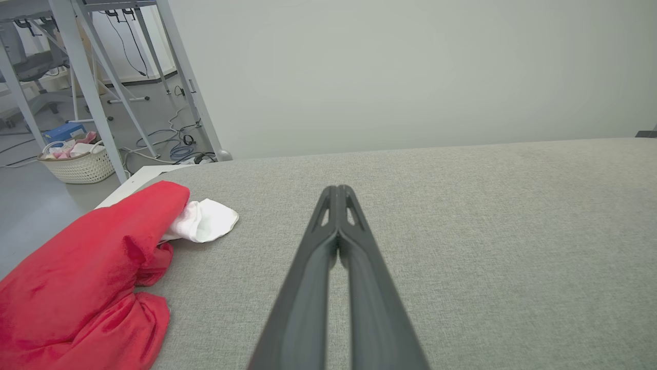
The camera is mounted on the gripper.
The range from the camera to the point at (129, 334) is 7.7 inches.
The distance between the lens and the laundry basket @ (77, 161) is 41.6 inches.
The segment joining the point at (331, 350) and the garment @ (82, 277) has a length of 8.8 inches.
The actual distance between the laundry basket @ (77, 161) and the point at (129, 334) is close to 50.7 inches.
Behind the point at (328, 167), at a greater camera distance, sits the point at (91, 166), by 26.2 inches.
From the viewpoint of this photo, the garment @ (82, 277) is 8.2 inches away.
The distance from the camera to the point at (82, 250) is 9.7 inches.
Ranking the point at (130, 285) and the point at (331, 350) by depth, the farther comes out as the point at (130, 285).
